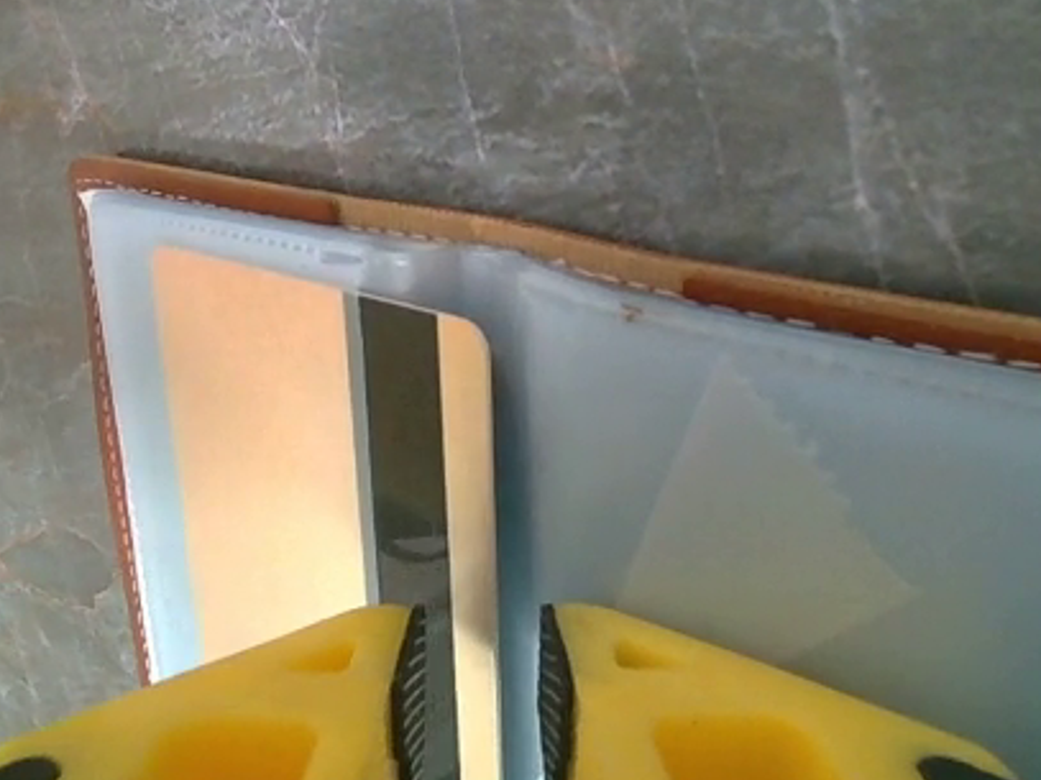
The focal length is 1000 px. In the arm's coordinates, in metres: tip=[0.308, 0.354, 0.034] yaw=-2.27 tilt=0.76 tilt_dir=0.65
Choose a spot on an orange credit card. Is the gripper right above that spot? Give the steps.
Orange credit card: at (254, 436)
Spot straight below the gripper: (526, 619)
Gap right in the image ≈ -0.040 m
Gap up in the image ≈ 0.007 m
Image right, in the arm's axes = (cos(yaw), sin(yaw)) = (cos(-2.27), sin(-2.27)) = (-0.644, -0.765)
Image up, in the arm's axes = (-sin(yaw), cos(yaw)) = (0.765, -0.644)
Move = gap right × image right + gap up × image up = -0.040 × (-0.644, -0.765) + 0.007 × (0.765, -0.644) = (0.031, 0.026) m
Goal = tip + move = (0.308, 0.354) + (0.031, 0.026) = (0.339, 0.380) m
Distance to move = √(0.031² + 0.026²) = 0.040 m
Lined up (within 0.02 m)? 0.040 ≥ 0.02, so no
